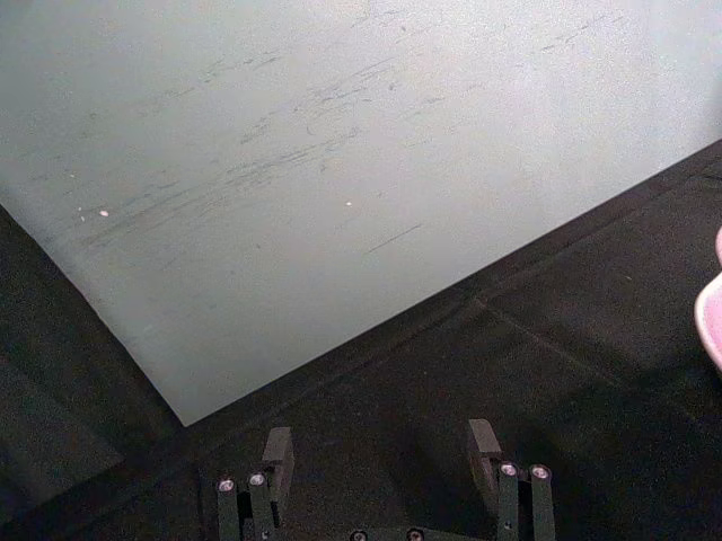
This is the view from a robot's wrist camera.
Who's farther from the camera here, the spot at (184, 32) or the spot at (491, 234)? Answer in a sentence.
That would be the spot at (491, 234).
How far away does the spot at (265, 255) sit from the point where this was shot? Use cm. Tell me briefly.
Roughly 70.3 cm from the viewpoint.
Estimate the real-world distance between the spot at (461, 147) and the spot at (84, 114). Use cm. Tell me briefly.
~56.4 cm
